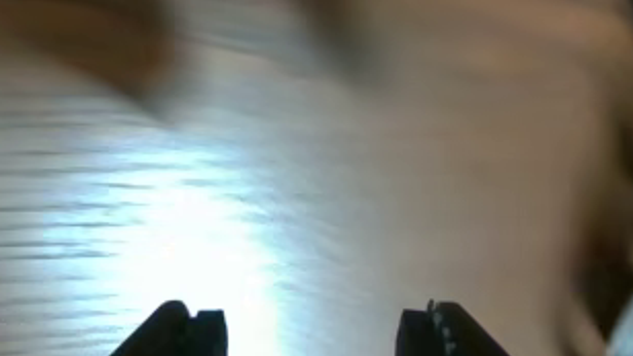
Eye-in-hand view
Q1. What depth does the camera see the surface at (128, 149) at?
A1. The surface at (128, 149) sits about 12.1 centimetres away.

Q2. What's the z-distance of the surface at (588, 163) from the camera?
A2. Approximately 14.9 centimetres.

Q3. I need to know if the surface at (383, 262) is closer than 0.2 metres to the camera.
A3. yep

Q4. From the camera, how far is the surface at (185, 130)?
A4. Roughly 12.2 centimetres from the viewpoint.

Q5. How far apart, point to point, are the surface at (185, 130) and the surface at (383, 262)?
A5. About 5.3 centimetres.

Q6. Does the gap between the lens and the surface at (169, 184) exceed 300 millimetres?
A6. nope

